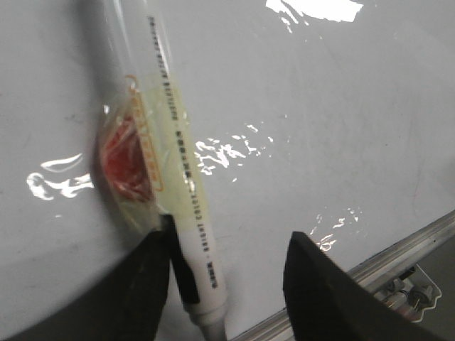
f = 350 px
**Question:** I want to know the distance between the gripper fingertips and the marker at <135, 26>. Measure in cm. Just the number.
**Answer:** 7.6

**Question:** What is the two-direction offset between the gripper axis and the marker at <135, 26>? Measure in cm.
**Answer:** left 2.5, then up 7.1

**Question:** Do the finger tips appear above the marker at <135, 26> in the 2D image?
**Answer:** no

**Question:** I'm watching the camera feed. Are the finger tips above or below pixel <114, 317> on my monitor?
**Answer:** above

